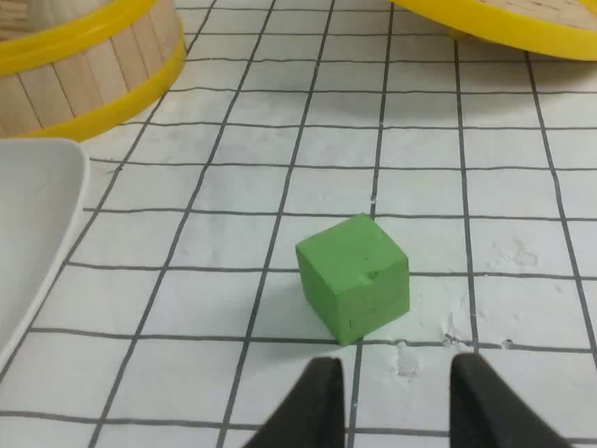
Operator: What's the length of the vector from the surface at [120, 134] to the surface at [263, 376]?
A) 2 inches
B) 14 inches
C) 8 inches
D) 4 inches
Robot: C
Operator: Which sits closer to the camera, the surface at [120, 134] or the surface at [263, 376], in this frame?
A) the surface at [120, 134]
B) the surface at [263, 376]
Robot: B
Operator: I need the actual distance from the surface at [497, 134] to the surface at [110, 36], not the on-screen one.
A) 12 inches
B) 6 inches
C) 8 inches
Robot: C
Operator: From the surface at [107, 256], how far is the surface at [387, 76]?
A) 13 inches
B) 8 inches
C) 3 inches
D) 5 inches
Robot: B
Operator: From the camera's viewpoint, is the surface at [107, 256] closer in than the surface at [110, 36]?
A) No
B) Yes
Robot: B
